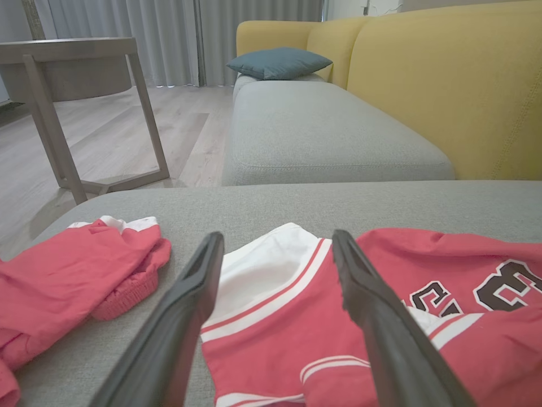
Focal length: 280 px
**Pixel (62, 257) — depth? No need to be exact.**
It's roughly 26 centimeters from the lens.

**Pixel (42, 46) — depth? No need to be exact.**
It's roughly 70 centimeters from the lens.

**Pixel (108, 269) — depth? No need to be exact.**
It's roughly 24 centimeters from the lens.

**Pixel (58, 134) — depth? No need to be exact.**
It's roughly 80 centimeters from the lens.

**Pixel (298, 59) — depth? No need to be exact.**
It's roughly 163 centimeters from the lens.

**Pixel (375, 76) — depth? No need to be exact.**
It's roughly 118 centimeters from the lens.

